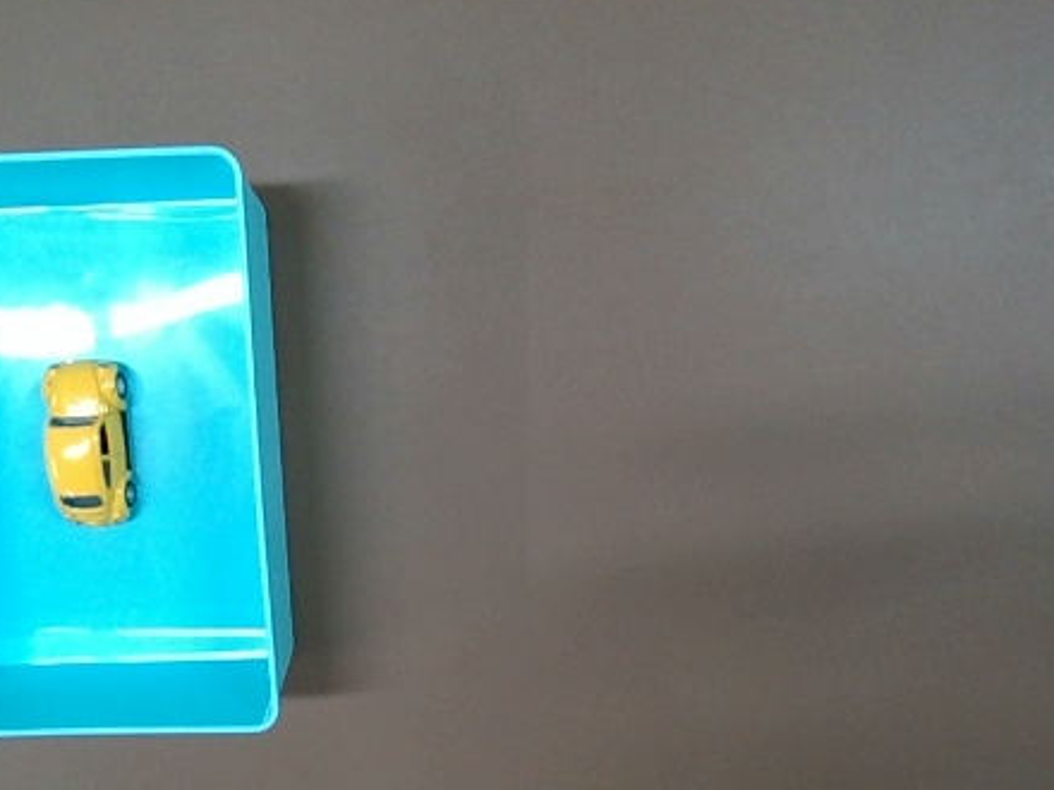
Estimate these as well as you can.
In order to be centred horizontally, the bin at (10,166) would have to be shifted to the right.
The move from the bin at (10,166) to the car at (89,444) in camera left/right, up/down and forward/back is 0.9cm to the right, 13.9cm down and 8.2cm forward.
